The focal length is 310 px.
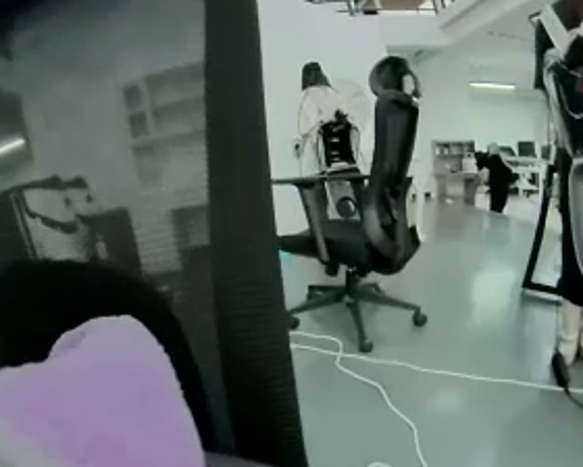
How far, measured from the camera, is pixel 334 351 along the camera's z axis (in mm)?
1282

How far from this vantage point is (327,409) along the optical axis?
95.0 centimetres

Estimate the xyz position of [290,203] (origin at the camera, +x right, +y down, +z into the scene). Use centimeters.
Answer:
(-0.4, -27.8, 305.6)

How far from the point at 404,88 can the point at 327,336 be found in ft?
3.355

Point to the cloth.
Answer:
(103, 455)

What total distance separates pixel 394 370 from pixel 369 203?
0.611 metres

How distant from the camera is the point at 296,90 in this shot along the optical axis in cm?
295.1

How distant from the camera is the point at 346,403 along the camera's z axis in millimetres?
980

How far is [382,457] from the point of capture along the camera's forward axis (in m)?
0.768

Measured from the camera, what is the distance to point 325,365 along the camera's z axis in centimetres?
118.8

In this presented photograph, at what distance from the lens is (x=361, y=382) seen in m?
1.089

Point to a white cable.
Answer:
(413, 422)

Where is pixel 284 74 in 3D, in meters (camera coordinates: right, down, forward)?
(0.011, -1.438, 2.903)

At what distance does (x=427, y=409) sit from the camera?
0.949m
